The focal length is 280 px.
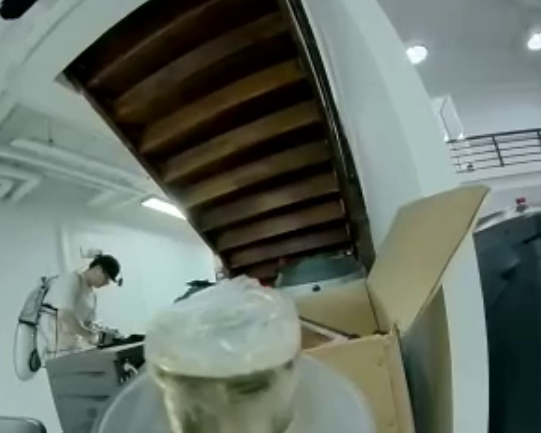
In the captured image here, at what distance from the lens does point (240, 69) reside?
170.5 cm

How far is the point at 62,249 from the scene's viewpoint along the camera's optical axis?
234.8 cm

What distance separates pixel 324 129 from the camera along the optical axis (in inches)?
75.14

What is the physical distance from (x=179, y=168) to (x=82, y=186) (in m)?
1.596

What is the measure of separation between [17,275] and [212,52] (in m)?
2.267

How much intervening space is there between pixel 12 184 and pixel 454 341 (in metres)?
2.943

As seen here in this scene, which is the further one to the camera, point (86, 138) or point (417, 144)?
point (86, 138)

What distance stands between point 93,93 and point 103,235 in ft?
5.820

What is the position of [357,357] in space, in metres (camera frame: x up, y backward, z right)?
(-0.220, -0.409, 0.148)

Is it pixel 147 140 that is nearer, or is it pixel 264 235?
pixel 147 140

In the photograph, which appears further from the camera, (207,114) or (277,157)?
(277,157)

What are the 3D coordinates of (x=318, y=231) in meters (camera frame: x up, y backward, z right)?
(-0.126, -2.596, 0.439)

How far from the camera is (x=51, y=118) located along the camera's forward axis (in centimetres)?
184.2

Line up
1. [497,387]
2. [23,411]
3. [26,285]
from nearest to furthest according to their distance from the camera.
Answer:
[497,387] → [23,411] → [26,285]

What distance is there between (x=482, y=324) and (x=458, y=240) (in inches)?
13.88

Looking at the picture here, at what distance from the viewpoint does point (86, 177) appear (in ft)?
7.677

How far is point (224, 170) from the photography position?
2209 mm

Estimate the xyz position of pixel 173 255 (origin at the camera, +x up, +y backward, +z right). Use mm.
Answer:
(-521, -3918, -1394)

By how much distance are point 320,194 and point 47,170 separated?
2.285m

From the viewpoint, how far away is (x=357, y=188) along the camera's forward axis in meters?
2.592

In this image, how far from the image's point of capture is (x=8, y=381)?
54.52 inches

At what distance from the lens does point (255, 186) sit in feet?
7.456

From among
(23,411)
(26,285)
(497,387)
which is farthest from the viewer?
(26,285)
